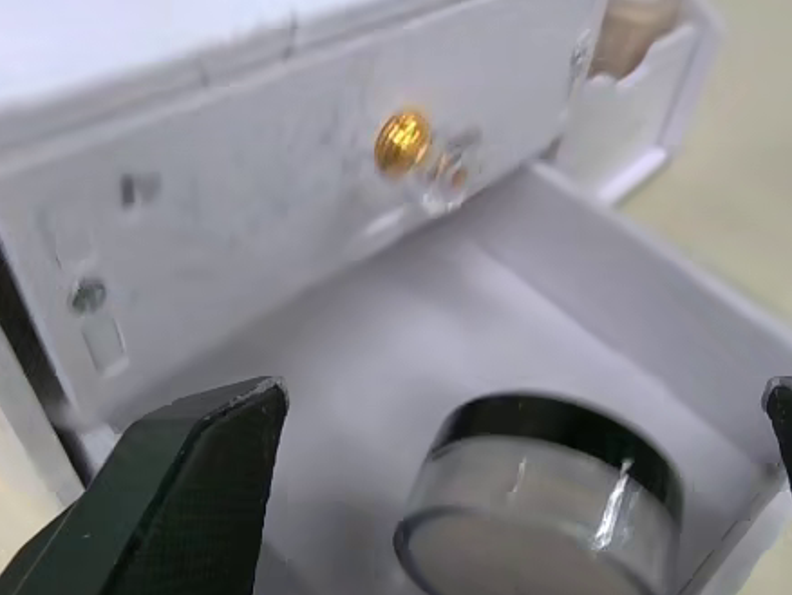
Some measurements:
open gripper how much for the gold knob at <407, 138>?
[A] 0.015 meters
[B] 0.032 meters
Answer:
[A] 0.015 meters
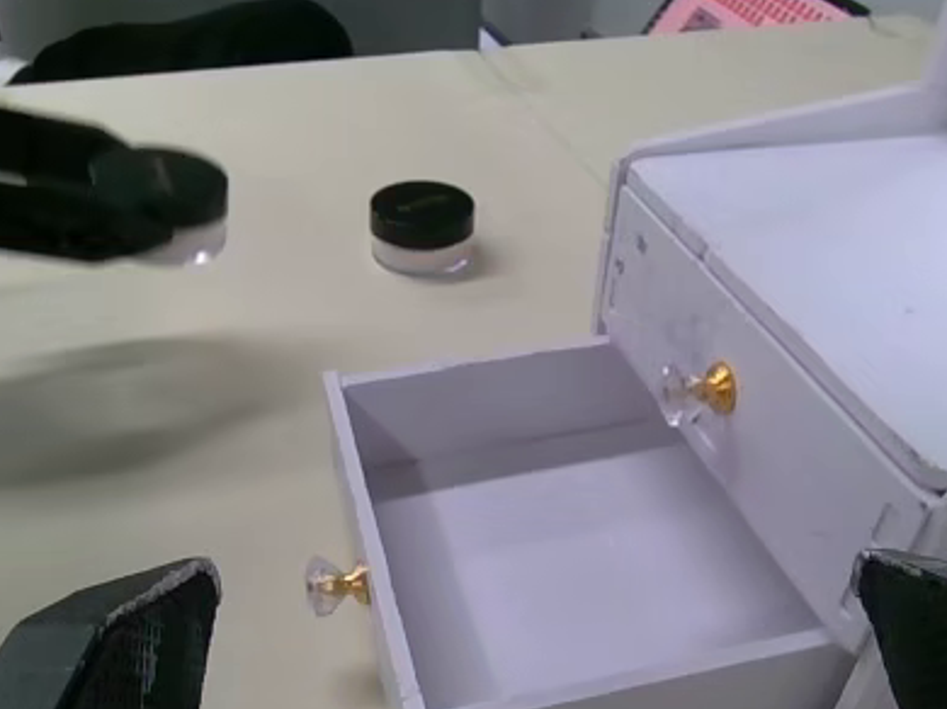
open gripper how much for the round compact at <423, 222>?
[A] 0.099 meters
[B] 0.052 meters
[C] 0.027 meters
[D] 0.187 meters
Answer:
[B] 0.052 meters
